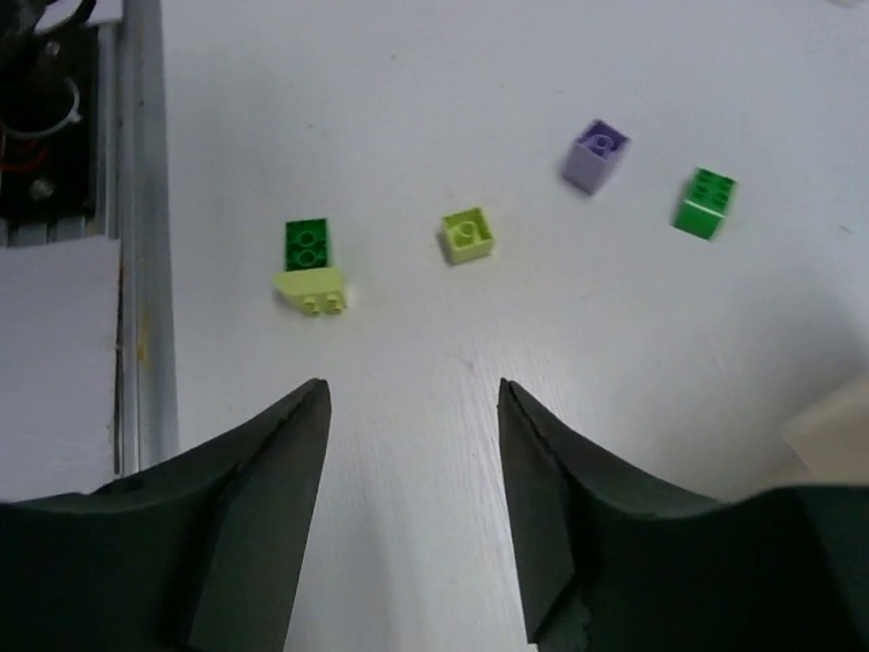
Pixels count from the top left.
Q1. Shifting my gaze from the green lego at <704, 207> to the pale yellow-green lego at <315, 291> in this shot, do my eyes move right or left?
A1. left

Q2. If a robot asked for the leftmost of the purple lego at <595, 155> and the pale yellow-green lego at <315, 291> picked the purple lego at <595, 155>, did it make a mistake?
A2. yes

